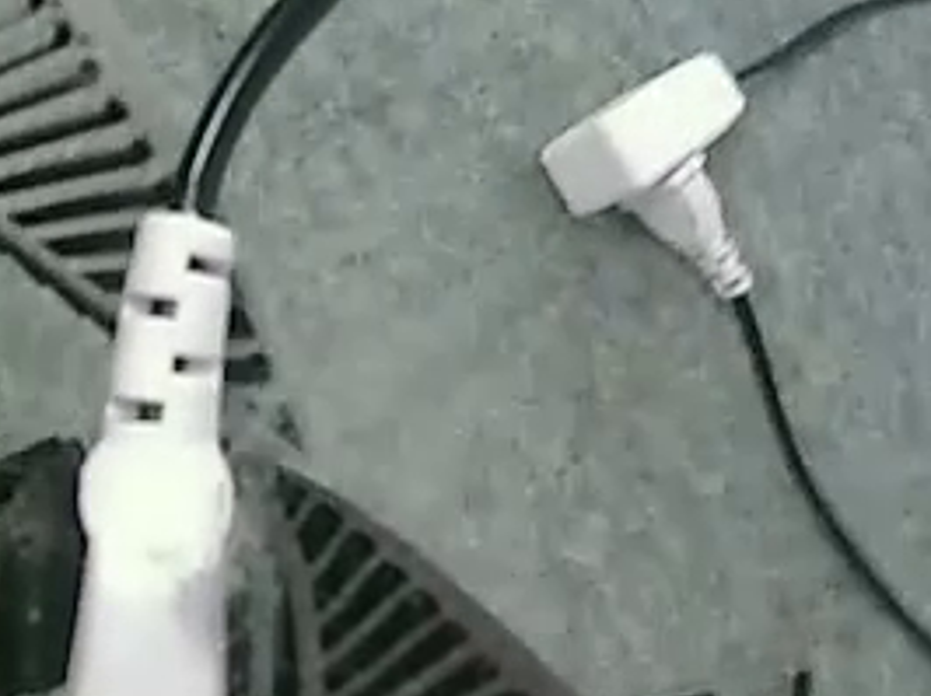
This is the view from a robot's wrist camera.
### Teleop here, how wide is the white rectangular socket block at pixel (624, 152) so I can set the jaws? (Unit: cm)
2.1 centimetres

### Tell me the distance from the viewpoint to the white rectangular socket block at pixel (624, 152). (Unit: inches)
15.0 inches

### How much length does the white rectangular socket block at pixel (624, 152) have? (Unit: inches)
2.1 inches

